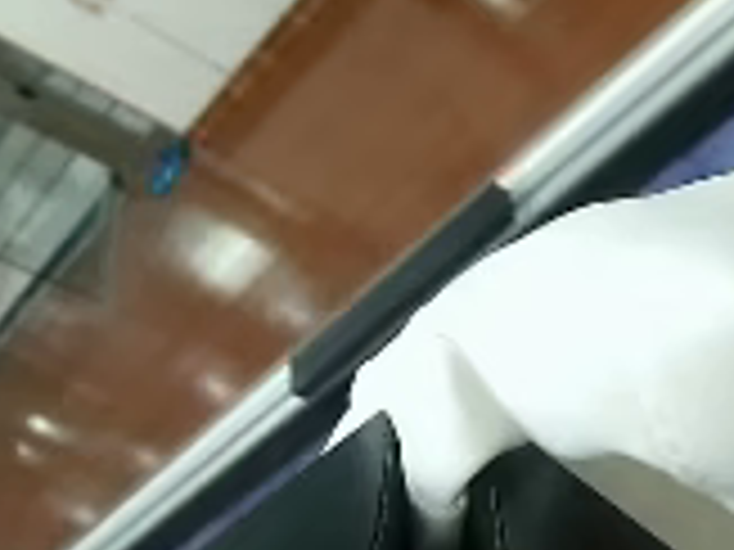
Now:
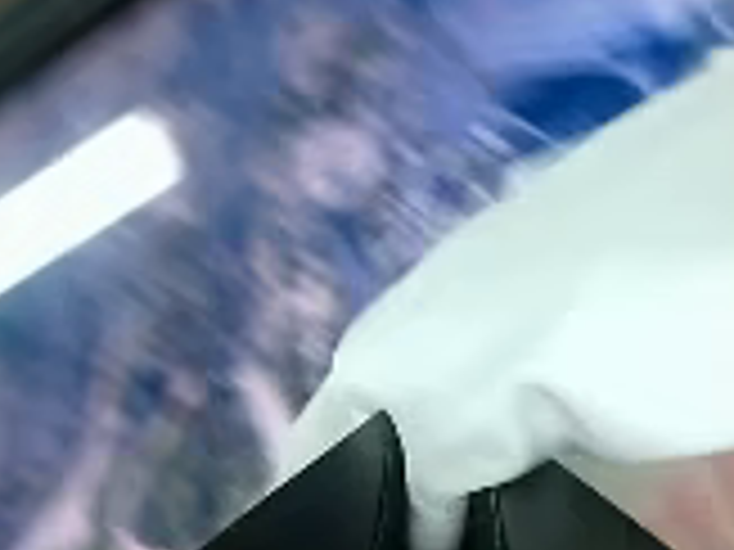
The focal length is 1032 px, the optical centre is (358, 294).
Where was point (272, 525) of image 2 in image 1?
on the gripper
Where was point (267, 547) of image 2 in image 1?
on the gripper
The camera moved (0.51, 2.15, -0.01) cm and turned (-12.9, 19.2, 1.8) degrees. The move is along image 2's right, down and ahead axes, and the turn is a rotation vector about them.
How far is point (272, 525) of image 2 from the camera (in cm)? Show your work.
Match in image 1: it moves with the camera, so can't triangulate
Estimated depth ≈ 12.3 cm
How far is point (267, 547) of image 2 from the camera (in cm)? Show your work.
Match in image 1: it moves with the camera, so can't triangulate
Estimated depth ≈ 11.7 cm
